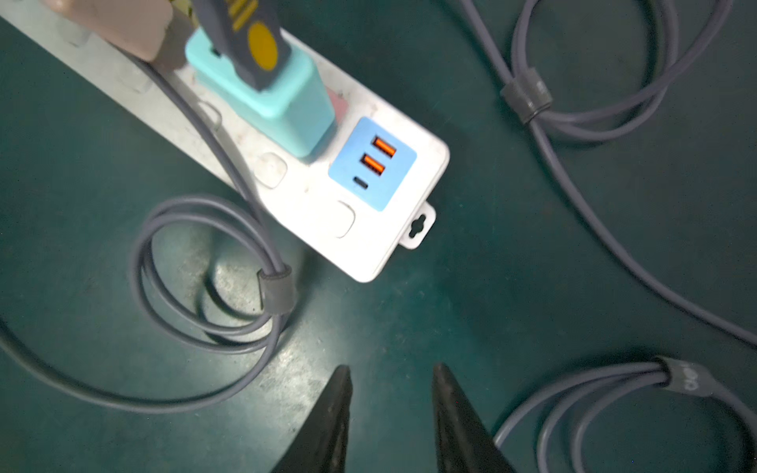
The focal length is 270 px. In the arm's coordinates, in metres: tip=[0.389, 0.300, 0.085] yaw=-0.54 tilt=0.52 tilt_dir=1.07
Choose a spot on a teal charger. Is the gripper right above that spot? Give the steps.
Teal charger: at (290, 110)
Going straight down, the gripper lands at: (392, 326)
Error right in the image: about -0.035 m
Error up in the image: about 0.089 m
Image right, in the arm's axes = (cos(yaw), sin(yaw)) = (cos(-0.54), sin(-0.54)) = (0.858, -0.514)
Image up, in the arm's axes = (-sin(yaw), cos(yaw)) = (0.514, 0.858)
Move = error right * image right + error up * image up = -0.035 * (0.858, -0.514) + 0.089 * (0.514, 0.858) = (0.016, 0.094) m
New position = tip + move = (0.389, 0.300) + (0.016, 0.094) = (0.405, 0.394) m
Length of the move = sqrt(0.016^2 + 0.094^2) = 0.095 m
Lined up (within 0.02 m)? 0.095 >= 0.02, so no
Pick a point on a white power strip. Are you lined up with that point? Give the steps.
White power strip: at (356, 235)
Going straight down, the gripper lands at: (392, 326)
Error right in the image: about -0.019 m
Error up in the image: about 0.051 m
Image right, in the arm's axes = (cos(yaw), sin(yaw)) = (cos(-0.54), sin(-0.54)) = (0.858, -0.514)
Image up, in the arm's axes = (-sin(yaw), cos(yaw)) = (0.514, 0.858)
Move = error right * image right + error up * image up = -0.019 * (0.858, -0.514) + 0.051 * (0.514, 0.858) = (0.010, 0.054) m
New position = tip + move = (0.389, 0.300) + (0.010, 0.054) = (0.399, 0.354) m
Length of the move = sqrt(0.010^2 + 0.054^2) = 0.055 m
Lined up (within 0.02 m)? 0.055 >= 0.02, so no
